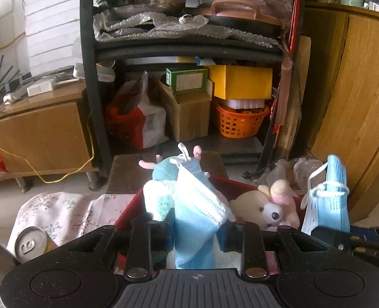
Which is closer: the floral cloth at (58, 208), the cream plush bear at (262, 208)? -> cream plush bear
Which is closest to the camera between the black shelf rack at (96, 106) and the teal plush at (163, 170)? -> teal plush
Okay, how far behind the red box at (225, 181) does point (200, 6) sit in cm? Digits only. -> 16.5
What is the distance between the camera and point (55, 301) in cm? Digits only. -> 3.8
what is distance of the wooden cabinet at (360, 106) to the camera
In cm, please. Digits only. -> 45.9
